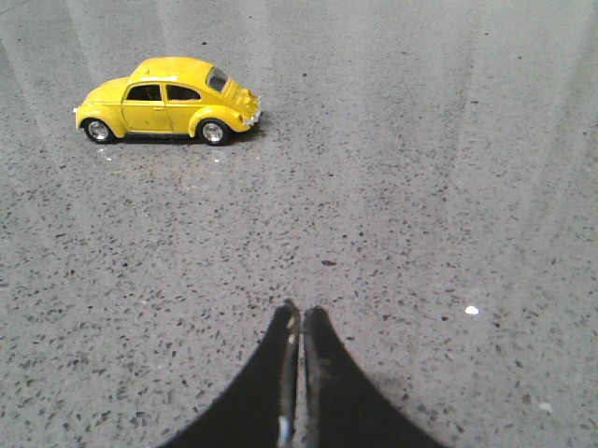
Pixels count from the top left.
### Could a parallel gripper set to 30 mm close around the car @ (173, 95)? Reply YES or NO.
NO

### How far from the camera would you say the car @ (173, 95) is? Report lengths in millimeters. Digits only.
256

